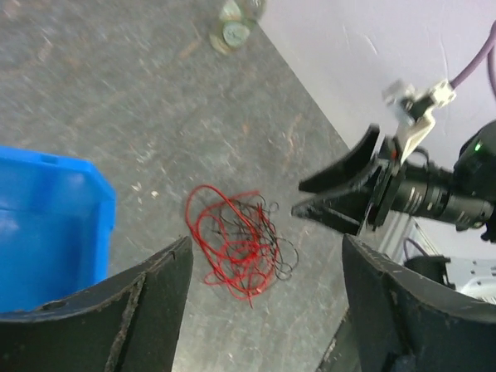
**How far left/right must the TCP travel to sit in line with the blue bin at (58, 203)?**
left: 8 inches

**Suppose you drive the end effector forward by 8 inches. Would you still come up short of the blue bin?**
no

